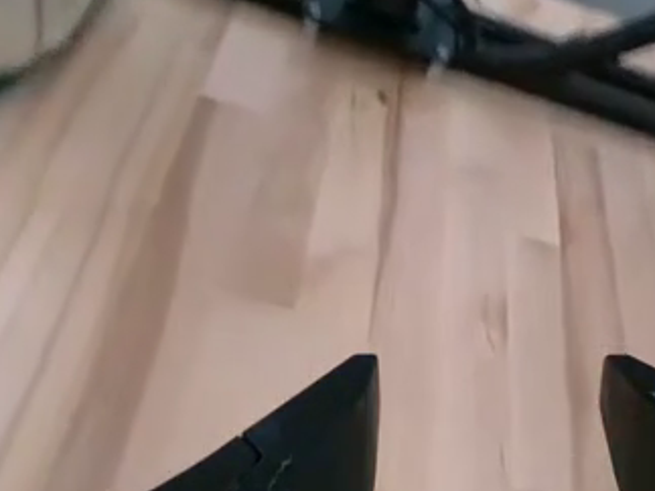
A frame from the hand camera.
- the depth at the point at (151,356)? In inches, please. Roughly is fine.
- around 14 in
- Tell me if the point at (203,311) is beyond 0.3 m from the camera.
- yep
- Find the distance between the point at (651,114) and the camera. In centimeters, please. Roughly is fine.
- around 58 cm
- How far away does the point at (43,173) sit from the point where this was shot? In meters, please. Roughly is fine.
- around 0.41 m
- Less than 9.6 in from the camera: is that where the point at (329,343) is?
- nope
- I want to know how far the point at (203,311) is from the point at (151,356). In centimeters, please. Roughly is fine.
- around 4 cm
